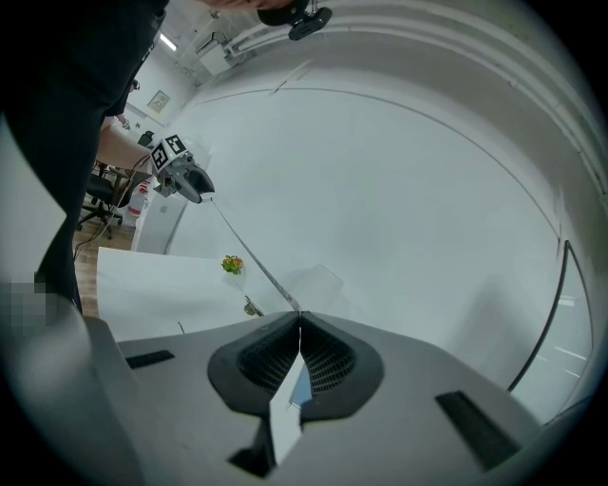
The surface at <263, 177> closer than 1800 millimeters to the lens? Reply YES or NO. YES
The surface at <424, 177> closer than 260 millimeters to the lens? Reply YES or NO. NO
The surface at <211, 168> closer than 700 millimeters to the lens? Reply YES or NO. NO
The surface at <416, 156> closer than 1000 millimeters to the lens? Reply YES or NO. YES
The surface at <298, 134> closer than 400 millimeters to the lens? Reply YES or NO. NO
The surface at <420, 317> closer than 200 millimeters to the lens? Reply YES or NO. NO
